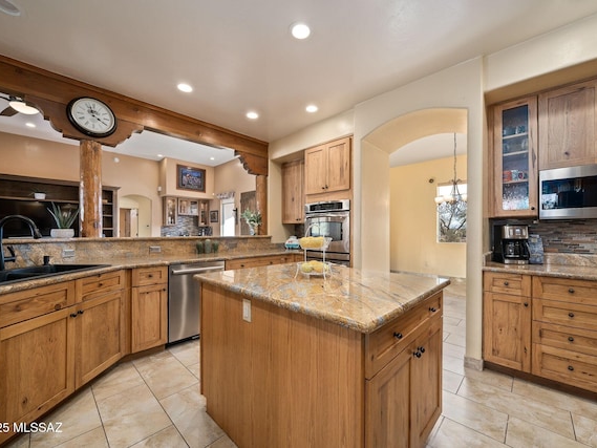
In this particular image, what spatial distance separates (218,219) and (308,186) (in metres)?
4.91

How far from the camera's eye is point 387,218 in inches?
141

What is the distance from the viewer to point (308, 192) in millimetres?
3846

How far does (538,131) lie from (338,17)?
2044 millimetres

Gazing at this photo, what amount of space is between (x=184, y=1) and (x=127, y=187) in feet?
20.8

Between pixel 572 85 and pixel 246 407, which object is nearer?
pixel 246 407

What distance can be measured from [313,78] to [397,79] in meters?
0.88

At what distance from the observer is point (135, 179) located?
699 centimetres

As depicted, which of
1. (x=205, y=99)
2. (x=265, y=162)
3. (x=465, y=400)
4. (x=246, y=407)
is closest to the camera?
(x=246, y=407)

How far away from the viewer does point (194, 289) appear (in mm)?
2859

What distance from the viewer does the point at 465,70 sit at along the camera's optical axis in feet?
7.60

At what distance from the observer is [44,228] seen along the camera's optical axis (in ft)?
17.7

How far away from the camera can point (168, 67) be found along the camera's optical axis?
98.4 inches

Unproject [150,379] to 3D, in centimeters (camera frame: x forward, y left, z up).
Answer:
(219, 126, -133)

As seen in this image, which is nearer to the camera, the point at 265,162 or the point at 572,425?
the point at 572,425

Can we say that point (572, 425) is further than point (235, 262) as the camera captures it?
No

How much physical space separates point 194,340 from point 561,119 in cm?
425

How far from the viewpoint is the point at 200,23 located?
196cm

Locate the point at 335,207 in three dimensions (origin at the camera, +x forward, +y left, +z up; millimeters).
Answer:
(3472, -513, 231)

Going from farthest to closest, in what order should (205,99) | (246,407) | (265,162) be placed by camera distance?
1. (265,162)
2. (205,99)
3. (246,407)

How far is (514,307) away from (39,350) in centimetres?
350

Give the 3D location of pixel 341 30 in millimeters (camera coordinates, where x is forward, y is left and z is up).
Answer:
(1987, -344, 1530)

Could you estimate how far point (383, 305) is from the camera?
1.01m
